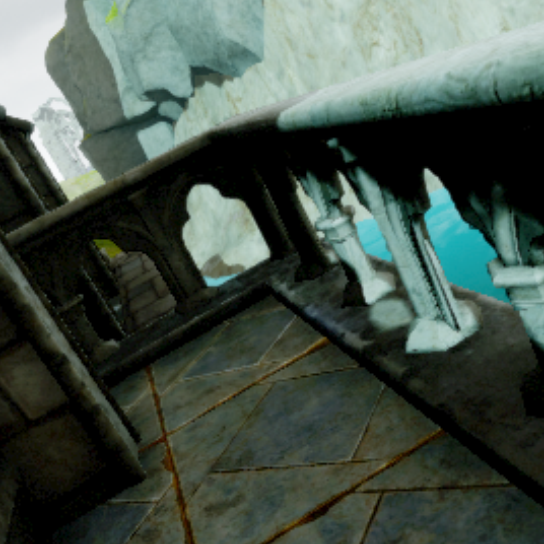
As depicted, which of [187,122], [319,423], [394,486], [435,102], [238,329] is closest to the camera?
[435,102]

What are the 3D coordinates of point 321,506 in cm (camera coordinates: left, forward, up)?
(-21, 266, -99)

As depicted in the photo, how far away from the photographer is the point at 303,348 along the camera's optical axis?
4.24m

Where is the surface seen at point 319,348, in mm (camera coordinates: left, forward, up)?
(-316, 4119, -500)

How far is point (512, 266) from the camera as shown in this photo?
87.1 inches

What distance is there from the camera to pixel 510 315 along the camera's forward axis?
3095mm

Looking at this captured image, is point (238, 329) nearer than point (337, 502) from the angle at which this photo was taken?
No

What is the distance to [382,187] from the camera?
9.54 feet

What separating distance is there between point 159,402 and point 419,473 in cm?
244

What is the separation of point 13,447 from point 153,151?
3270 centimetres

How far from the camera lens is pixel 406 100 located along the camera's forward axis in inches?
79.6

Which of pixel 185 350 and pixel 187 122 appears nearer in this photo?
pixel 185 350

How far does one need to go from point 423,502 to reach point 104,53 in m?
33.5

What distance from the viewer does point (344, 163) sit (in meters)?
3.24

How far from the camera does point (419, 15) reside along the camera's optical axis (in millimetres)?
27942

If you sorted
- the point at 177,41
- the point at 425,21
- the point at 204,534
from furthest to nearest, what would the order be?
the point at 177,41 → the point at 425,21 → the point at 204,534

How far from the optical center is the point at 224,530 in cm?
282

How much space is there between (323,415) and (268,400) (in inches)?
20.9

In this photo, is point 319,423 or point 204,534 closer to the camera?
point 204,534

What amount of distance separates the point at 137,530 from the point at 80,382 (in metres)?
0.83

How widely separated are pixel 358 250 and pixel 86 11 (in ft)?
107

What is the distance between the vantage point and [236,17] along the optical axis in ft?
96.8

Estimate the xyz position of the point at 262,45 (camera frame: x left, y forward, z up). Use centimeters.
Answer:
(31, 3022, 1007)
